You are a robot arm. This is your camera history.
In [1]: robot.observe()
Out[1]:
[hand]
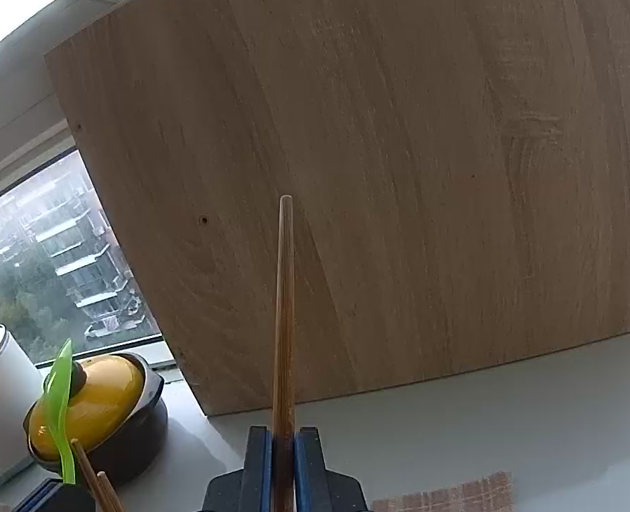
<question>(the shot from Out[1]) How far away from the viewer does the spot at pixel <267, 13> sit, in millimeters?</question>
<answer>291 millimetres</answer>
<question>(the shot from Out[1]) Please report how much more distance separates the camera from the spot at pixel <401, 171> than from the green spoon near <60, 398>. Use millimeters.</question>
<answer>193 millimetres</answer>
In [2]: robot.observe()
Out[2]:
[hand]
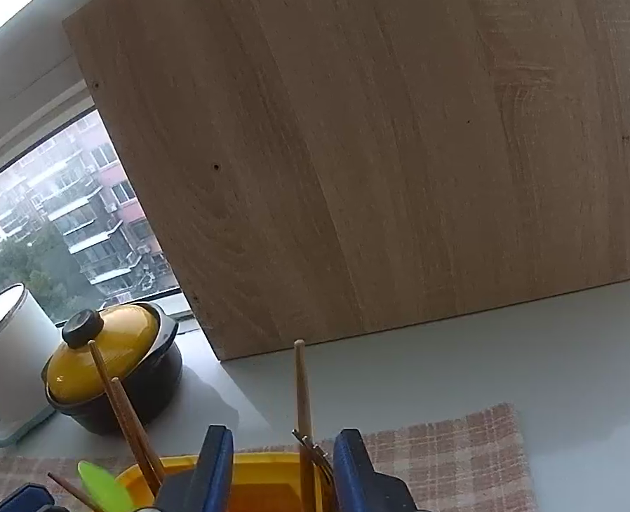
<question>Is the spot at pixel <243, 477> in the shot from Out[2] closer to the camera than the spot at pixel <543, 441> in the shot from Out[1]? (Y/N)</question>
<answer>Y</answer>
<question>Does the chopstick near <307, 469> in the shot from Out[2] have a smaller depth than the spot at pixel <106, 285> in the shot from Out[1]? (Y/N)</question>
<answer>Y</answer>
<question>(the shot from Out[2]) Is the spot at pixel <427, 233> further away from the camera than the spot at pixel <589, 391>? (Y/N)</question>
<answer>Y</answer>
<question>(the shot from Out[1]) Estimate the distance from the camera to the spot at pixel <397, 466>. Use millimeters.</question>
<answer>325 millimetres</answer>
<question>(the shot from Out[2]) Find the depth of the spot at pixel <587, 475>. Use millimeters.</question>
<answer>234 millimetres</answer>
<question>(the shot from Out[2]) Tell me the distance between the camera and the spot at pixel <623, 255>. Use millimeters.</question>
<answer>365 millimetres</answer>
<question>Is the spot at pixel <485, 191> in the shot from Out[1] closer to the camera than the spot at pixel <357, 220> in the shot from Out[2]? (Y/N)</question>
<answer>Y</answer>
